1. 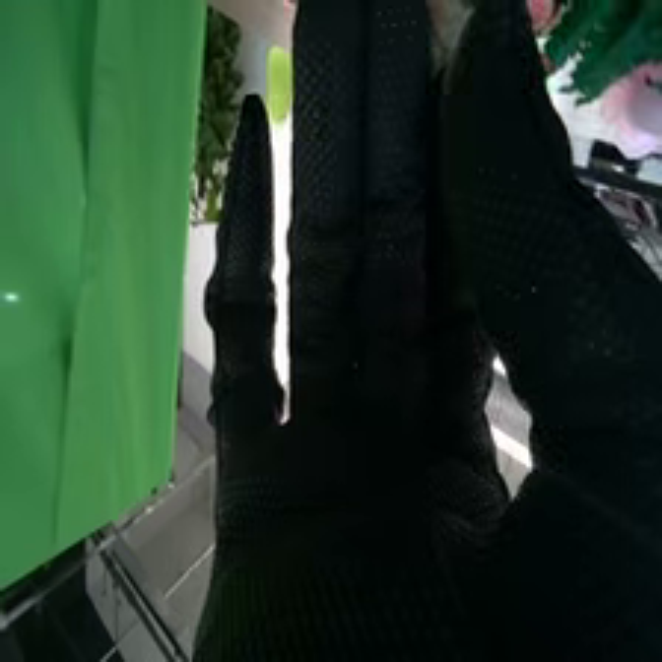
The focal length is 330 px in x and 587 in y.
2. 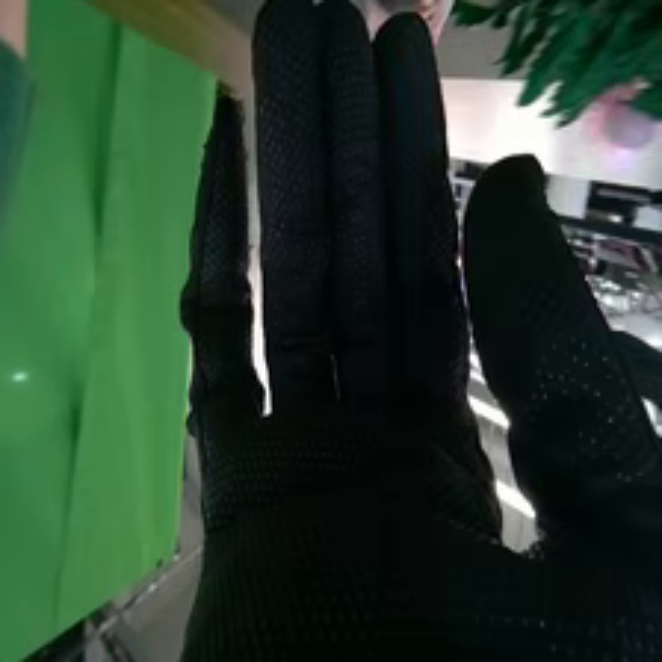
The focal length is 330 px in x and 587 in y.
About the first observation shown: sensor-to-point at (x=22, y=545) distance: 0.951 meters
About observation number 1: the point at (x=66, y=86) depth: 0.802 meters
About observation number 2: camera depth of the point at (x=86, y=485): 0.991 meters
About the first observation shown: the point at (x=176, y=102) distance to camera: 0.971 meters
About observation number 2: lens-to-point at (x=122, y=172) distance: 0.909 meters
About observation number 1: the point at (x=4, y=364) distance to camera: 0.850 meters
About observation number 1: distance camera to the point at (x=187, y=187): 1.036 meters
